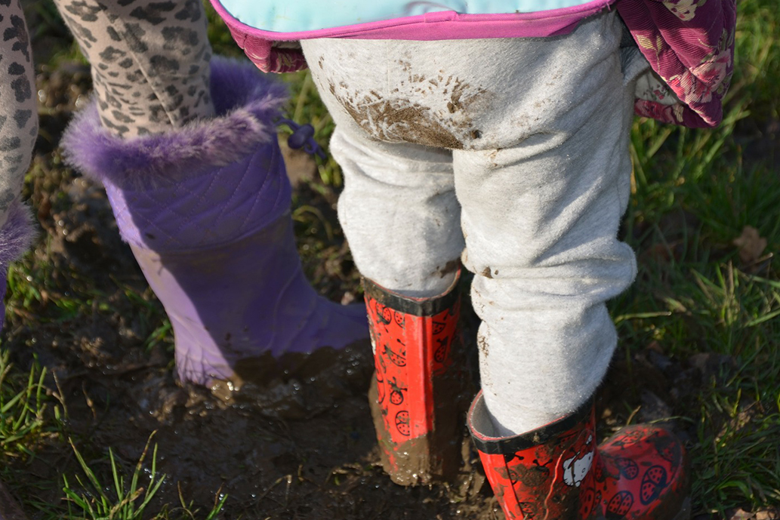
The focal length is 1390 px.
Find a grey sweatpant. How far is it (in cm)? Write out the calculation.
Position in the image: (495, 194)
Edges: (425, 41), (584, 400)
Size in pixels = sqrt((584 - 425)^2 + (400 - 41)^2) = 393 px
True size: about 34.9 cm
Distance = focal length * true size / size in pixels = 1390 * 34.9 / 393 = 123.4 cm
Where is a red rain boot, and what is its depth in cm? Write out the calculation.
Position in the image: (414, 383)
Edges: (408, 298), (423, 482)
Size in pixels = sqrt((423 - 408)^2 + (482 - 298)^2) = 185 px
True size: about 19.6 cm
Distance = focal length * true size / size in pixels = 1390 * 19.6 / 185 = 147.3 cm
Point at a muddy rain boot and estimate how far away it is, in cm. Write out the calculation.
Position in the image: (217, 232)
Edges: (173, 131), (274, 372)
Size in pixels = sqrt((274 - 173)^2 + (372 - 131)^2) = 261 px
True size: about 29.1 cm
Distance = focal length * true size / size in pixels = 1390 * 29.1 / 261 = 155.0 cm
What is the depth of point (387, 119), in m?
1.20
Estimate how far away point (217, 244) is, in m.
1.53
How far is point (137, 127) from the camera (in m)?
1.50
